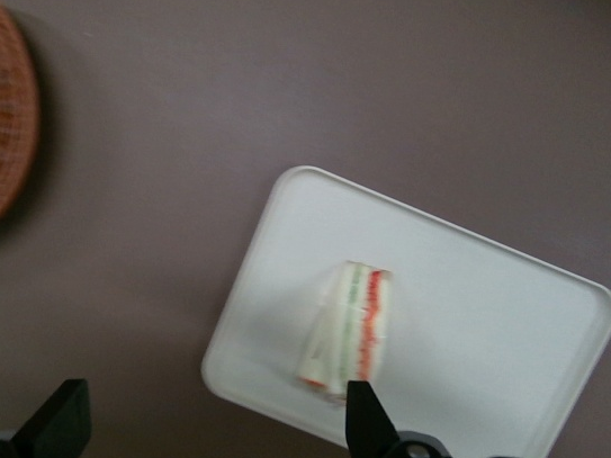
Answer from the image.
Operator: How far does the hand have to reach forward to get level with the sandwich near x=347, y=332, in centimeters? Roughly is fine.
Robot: about 29 centimeters
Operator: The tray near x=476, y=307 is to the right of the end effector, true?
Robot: yep
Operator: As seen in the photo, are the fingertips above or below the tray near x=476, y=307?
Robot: below
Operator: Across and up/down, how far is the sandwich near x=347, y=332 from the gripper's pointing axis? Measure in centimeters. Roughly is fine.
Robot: right by 11 centimeters, down by 9 centimeters
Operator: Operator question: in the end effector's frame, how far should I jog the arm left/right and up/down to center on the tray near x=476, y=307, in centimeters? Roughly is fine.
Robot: right by 25 centimeters, down by 6 centimeters
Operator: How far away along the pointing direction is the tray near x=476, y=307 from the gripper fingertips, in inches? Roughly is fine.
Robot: about 11 inches
